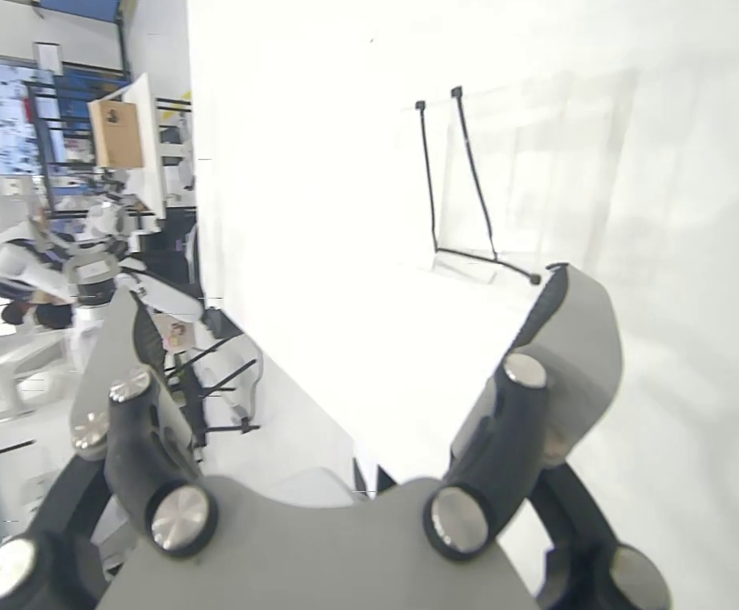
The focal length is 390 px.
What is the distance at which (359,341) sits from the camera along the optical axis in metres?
0.34

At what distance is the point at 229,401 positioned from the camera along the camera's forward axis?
10.453 ft

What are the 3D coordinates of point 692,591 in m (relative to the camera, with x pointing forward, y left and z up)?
(0.181, -0.138, -0.123)

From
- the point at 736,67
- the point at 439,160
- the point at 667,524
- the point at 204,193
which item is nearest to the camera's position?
the point at 736,67

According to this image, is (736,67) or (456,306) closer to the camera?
(736,67)

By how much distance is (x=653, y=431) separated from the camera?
18.1 centimetres

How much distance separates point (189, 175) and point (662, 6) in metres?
3.06

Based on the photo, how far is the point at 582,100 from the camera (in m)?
0.17

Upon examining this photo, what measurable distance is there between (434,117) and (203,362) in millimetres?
3926

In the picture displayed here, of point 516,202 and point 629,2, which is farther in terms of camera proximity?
point 516,202

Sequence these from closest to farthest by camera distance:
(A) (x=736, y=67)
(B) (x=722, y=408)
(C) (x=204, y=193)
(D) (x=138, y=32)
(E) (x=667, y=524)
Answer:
1. (A) (x=736, y=67)
2. (B) (x=722, y=408)
3. (E) (x=667, y=524)
4. (C) (x=204, y=193)
5. (D) (x=138, y=32)

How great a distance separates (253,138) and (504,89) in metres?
0.36

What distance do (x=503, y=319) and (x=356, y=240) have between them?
0.15 meters

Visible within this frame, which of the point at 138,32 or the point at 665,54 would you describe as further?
the point at 138,32

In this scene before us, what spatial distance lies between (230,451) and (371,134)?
13.098 feet

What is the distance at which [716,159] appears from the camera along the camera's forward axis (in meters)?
0.15

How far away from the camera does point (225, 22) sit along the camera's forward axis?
0.46 m

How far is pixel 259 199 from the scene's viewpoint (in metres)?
0.47

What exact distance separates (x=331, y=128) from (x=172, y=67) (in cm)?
347.3

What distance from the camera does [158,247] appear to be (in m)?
2.26

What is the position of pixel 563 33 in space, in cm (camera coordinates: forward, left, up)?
(17.2, -9.3, 13.1)

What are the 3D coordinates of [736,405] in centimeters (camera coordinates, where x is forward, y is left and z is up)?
(15.9, -14.2, -3.8)

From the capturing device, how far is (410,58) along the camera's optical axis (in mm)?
240
